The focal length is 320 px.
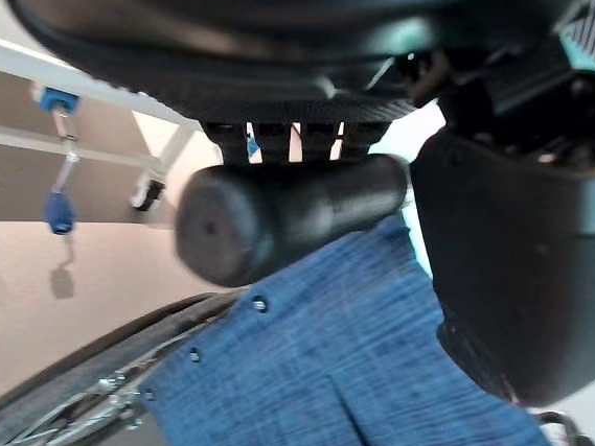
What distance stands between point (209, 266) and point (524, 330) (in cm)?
6.4

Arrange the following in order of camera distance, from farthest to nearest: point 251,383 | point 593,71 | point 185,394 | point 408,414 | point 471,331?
1. point 185,394
2. point 251,383
3. point 408,414
4. point 471,331
5. point 593,71

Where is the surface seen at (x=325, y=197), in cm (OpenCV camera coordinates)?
(0.7, -0.6, 7.6)

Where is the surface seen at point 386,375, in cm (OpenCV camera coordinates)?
(5.5, 9.5, 19.5)

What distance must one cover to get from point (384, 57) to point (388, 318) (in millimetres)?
171

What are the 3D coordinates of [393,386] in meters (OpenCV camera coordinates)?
(0.059, 0.101, 0.192)

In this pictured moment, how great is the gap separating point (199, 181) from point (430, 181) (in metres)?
0.050

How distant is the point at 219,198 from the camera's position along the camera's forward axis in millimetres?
63

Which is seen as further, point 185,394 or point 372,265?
point 185,394

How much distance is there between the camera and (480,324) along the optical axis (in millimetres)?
69

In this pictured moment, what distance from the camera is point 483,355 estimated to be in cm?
7.1

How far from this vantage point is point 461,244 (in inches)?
2.63

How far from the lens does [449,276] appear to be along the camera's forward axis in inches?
2.89

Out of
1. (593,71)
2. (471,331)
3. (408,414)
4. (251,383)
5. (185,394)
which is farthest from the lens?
(185,394)

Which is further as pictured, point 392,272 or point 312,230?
point 392,272

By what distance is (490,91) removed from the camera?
54 millimetres

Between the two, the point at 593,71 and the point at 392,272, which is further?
the point at 392,272

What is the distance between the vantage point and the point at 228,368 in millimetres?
290

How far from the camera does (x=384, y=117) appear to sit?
0.265ft

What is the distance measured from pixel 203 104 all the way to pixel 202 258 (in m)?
0.032

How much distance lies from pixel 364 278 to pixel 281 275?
0.231 ft

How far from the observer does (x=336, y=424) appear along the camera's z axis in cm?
21.8

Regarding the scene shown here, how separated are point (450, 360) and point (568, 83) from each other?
0.531 ft
